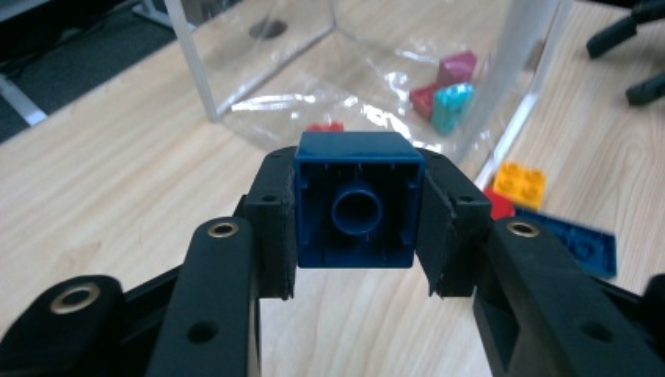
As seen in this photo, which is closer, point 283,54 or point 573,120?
point 573,120

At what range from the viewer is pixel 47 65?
1.648m

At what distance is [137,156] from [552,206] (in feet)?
1.154

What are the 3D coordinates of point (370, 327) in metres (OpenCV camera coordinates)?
(0.024, 0.086, 0.210)

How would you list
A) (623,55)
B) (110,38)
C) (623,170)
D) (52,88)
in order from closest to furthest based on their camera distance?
(623,170)
(623,55)
(52,88)
(110,38)

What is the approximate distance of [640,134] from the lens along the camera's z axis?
0.289 meters

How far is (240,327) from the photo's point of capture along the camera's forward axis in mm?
51

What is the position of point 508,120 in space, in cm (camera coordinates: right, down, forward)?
(15.8, -6.1, 30.3)

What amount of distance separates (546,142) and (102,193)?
1.252 feet

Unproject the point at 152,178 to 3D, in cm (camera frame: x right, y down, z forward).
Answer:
(-15.6, -0.9, 29.5)

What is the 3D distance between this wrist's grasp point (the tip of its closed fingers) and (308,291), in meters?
0.141

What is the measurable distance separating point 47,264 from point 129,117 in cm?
16.1

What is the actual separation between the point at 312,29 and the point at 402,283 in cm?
31.6

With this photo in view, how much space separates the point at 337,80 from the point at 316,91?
2.8cm

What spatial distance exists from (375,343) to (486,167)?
0.539 feet

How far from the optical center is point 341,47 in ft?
1.299

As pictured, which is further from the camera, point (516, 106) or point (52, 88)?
point (52, 88)

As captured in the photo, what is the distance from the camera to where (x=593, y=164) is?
0.273 metres

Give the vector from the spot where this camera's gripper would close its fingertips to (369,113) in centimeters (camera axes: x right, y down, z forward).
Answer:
(3.0, -6.7, 21.7)

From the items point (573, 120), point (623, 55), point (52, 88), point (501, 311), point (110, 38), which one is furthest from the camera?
point (110, 38)

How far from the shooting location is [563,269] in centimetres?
6.3

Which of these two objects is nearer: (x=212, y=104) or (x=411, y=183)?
(x=411, y=183)

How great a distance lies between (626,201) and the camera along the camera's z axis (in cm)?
25.0

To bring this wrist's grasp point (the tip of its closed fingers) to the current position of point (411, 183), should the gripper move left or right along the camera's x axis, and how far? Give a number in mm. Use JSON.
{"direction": "right", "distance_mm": 18}

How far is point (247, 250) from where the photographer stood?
69 millimetres

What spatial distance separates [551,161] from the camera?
0.910 ft

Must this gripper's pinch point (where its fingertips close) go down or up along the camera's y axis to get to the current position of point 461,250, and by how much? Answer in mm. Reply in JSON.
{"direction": "down", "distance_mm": 20}
